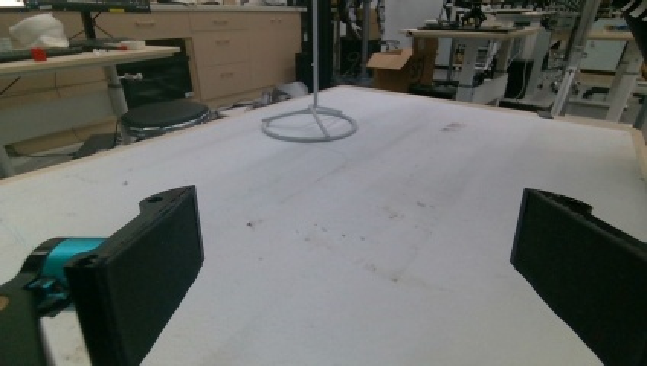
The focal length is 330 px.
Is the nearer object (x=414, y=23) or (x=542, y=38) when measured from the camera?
(x=542, y=38)

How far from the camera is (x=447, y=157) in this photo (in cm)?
38.2

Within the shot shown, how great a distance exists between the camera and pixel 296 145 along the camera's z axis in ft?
1.357

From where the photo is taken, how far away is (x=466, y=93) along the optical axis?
82.39 inches

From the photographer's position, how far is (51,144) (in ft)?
6.757

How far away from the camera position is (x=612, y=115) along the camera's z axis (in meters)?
2.616

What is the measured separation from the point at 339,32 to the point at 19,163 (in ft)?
9.556

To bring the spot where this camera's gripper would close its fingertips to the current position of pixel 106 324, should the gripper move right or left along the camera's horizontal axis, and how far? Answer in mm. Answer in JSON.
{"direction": "left", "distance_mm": 46}

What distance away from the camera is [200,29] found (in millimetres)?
2569

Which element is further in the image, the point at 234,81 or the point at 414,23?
the point at 414,23

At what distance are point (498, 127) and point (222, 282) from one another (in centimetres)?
44.9

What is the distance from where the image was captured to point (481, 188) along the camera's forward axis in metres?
0.317

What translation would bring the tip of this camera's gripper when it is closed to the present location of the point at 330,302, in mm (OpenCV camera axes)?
(-6, 63, 78)

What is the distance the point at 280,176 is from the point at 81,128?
7.861 ft

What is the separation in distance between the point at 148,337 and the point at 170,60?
112.06 inches

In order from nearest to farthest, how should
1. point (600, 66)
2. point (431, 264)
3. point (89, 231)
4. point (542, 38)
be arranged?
point (431, 264) < point (89, 231) < point (542, 38) < point (600, 66)

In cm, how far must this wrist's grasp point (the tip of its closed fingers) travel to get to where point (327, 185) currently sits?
20.7

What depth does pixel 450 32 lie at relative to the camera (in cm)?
187.3

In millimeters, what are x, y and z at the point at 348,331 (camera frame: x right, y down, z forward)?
(14, 79, 173)

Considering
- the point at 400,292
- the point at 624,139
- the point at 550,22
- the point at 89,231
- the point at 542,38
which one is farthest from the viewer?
the point at 542,38

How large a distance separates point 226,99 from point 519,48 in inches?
102.71

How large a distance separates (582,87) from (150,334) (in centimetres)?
423.1

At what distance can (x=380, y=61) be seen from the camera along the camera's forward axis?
7.340 ft

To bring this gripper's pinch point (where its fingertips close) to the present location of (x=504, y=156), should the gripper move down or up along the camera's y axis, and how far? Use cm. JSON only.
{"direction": "up", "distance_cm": 3.6}

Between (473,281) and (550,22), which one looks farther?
(550,22)

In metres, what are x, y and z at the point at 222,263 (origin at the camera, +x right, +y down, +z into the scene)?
(-0.067, 0.054, 0.220)

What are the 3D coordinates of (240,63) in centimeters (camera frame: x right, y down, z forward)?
(-72.7, -105.0, 292.8)
